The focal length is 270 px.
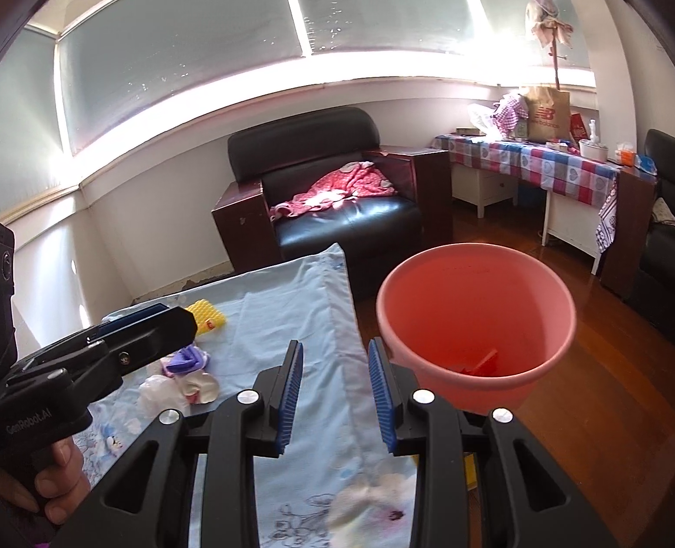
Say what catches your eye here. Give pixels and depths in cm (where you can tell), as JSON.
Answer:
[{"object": "pink bucket", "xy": [475, 313], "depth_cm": 34.9}, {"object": "crumpled white wrapper", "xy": [199, 385], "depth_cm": 24.2}, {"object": "yellow net", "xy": [208, 315]}]

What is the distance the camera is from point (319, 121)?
49.50 inches

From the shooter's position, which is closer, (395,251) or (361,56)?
(395,251)

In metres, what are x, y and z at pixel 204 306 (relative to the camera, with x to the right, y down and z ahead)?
(-0.204, 0.050, 0.373)

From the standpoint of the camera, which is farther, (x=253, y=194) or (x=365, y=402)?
(x=253, y=194)

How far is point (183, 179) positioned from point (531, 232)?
6.748ft

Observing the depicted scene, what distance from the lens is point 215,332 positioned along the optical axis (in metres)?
0.36

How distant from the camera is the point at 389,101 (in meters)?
1.41

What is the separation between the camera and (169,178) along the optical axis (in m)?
1.23

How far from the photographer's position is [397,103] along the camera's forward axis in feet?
4.69

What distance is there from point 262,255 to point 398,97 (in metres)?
1.33

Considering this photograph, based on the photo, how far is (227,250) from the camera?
0.85m

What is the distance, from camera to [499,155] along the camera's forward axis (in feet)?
3.87

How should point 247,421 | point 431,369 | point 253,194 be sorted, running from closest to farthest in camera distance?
point 247,421
point 431,369
point 253,194

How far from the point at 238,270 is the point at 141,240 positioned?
99.7 cm

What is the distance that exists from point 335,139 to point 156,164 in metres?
1.01

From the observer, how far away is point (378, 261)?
1028 millimetres

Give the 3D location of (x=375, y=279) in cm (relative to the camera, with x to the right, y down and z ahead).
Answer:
(15.2, 2.0, 106.8)
